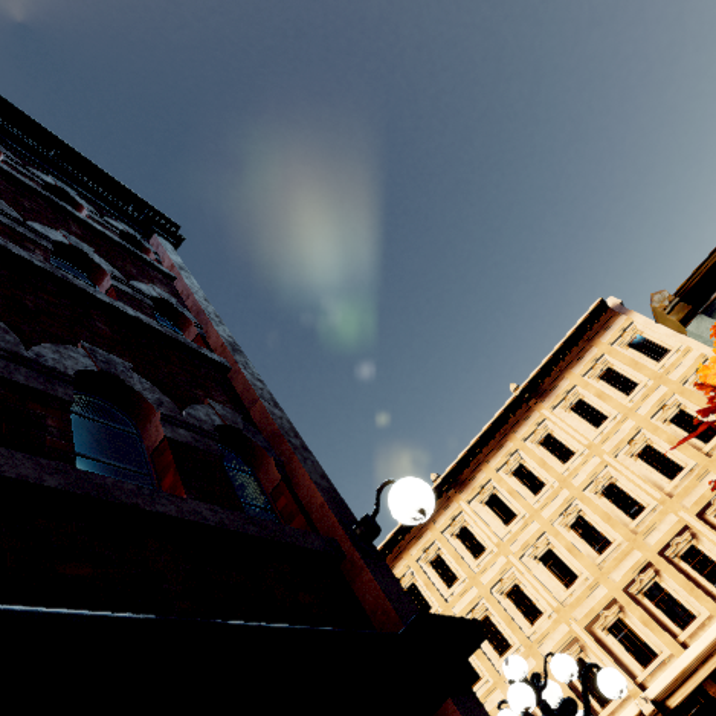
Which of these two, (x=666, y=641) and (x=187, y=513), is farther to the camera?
(x=666, y=641)

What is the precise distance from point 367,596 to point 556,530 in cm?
1635

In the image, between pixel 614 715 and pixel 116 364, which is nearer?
pixel 116 364

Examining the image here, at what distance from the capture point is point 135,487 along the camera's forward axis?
2.21 m

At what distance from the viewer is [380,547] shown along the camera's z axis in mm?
20242

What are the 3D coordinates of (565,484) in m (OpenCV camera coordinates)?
(7.64, 4.72, 17.31)

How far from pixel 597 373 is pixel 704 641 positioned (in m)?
9.42

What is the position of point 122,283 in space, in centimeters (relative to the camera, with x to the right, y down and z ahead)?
(-234, -71, 505)

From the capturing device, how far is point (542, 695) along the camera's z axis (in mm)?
4522

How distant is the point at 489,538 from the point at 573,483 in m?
3.78

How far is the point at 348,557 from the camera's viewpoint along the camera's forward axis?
10.0ft

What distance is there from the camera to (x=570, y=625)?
1514 centimetres

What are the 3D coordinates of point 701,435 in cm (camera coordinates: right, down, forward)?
(1138, 263, 1557)

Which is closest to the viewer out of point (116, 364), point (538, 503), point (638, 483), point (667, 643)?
point (116, 364)

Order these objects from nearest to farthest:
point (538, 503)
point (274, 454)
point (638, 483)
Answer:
point (274, 454) → point (638, 483) → point (538, 503)

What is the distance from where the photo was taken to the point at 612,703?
1360cm

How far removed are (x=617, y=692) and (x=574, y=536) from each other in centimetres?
1410

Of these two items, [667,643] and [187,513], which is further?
[667,643]

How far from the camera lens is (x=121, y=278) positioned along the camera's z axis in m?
5.08

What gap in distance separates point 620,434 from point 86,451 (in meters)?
18.2

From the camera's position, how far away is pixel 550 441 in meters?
18.6

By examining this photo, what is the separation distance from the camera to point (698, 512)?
47.8 feet

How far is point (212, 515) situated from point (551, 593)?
17239 mm
